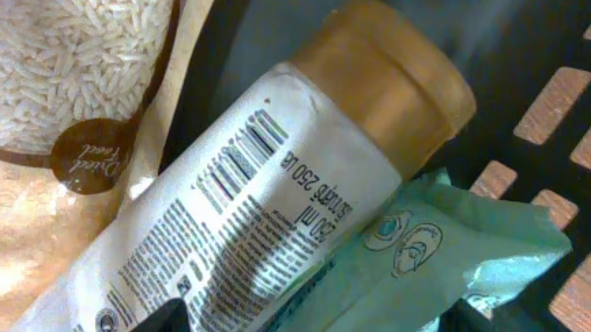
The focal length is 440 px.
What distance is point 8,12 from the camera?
0.108 meters

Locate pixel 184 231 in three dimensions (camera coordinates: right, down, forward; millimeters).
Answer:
(-26, 16, 106)

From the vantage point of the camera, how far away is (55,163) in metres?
0.122

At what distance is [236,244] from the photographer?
0.330 feet

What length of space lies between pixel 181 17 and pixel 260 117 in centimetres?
4.4

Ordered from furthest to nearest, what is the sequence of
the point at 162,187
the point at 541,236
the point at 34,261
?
the point at 34,261 → the point at 162,187 → the point at 541,236

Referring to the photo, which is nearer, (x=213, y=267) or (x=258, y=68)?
(x=213, y=267)

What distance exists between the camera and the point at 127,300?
115 mm

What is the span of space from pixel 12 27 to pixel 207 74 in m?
0.050

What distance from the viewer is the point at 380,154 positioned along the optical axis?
0.093 meters

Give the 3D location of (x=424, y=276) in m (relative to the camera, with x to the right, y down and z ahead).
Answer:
(0.025, 0.022, 0.086)

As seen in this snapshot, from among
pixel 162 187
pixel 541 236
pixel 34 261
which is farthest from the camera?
pixel 34 261

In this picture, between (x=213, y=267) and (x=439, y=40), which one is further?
(x=439, y=40)

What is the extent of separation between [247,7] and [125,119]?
0.047 m

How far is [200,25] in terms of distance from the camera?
12.2 centimetres

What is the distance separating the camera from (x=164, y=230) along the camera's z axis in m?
0.109

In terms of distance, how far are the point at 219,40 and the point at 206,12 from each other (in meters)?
0.012

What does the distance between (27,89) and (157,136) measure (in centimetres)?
3.4

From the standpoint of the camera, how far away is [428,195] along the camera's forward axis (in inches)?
4.02

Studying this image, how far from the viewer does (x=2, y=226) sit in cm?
12.5

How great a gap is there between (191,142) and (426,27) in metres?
0.084

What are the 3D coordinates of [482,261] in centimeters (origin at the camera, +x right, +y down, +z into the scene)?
(3.6, 1.8, 8.3)

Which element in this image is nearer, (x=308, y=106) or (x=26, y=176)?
(x=308, y=106)
